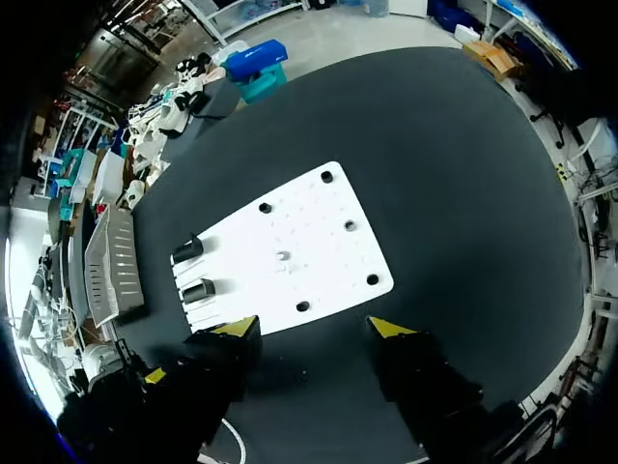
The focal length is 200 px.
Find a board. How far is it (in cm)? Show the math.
Location: (319, 233)
Edges: (248, 204), (301, 324)
Span in the image = √((301 - 248)² + (324 - 204)²) = 131 px
True span ≈ 15.9 cm
Distance = focal length · true span / span in the image = 200 · 15.9 / 131 = 24.3 cm
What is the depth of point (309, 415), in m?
0.217
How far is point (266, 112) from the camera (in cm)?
26.4
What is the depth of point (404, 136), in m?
0.212
